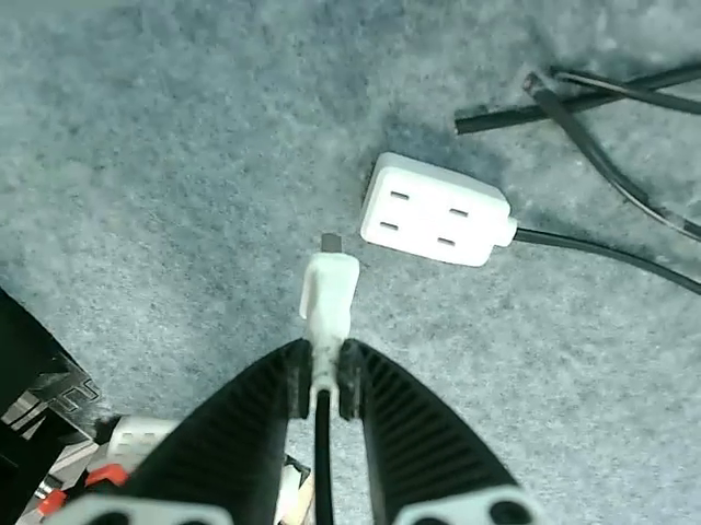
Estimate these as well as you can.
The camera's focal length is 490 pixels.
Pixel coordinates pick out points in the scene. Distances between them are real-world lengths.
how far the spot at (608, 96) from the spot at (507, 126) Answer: I'd say 1.3 in.
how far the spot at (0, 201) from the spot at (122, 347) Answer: I'd say 3.1 in.
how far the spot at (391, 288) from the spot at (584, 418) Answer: I'd say 4.7 in.
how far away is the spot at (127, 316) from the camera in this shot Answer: Somewhere near 8.8 in.
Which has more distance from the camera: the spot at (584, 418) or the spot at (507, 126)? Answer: The spot at (584, 418) is deeper.
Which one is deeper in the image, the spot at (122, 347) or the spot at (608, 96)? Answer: The spot at (122, 347) is farther.
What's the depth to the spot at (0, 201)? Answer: About 7.8 in.
